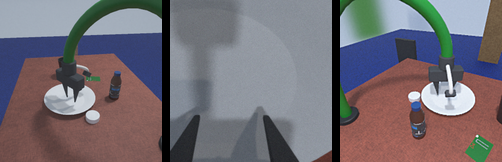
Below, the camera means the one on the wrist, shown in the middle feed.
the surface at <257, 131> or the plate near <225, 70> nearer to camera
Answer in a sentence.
Between the surface at <257, 131> and the plate near <225, 70>, the one that comes first in depth is the plate near <225, 70>.

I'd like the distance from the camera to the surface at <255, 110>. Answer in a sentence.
Relative to the camera, the surface at <255, 110> sits at a depth of 146 mm.

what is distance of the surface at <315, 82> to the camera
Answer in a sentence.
The z-distance from the camera to the surface at <315, 82> is 128 mm.

